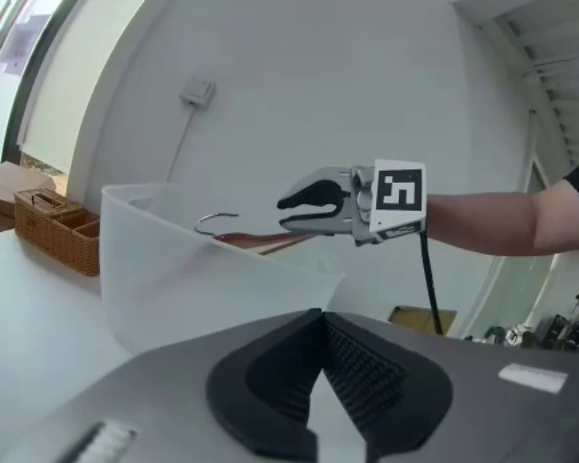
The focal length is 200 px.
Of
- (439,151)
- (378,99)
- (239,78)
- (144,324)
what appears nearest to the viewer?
(144,324)

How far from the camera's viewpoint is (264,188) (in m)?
0.660

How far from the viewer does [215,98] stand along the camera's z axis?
0.553 meters

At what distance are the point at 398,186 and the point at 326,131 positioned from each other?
517 mm

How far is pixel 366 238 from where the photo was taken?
23.9 cm

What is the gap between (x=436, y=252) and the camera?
860 mm

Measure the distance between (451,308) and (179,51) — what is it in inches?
73.09

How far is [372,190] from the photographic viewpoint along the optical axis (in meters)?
0.224

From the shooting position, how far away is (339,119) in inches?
24.64

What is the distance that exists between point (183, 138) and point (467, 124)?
4.151 feet

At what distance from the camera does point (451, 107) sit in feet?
2.170

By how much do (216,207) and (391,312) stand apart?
0.930 meters

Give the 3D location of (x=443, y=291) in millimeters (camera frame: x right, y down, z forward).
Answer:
(877, 370, 949)

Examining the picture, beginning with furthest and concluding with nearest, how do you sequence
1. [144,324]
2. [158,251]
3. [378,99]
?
[378,99] → [144,324] → [158,251]

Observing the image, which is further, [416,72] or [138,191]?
[416,72]

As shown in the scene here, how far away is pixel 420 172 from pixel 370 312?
33.52 inches

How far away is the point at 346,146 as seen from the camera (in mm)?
656

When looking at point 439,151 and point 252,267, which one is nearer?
point 252,267

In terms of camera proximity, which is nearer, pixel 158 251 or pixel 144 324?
pixel 158 251

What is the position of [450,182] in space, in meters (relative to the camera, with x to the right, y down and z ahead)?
(0.774, -0.232, 0.772)

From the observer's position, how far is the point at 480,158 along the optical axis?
2.519 feet

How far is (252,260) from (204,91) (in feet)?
1.919

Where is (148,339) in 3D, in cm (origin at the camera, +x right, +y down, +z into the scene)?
(-23.7, 18.0, 29.0)
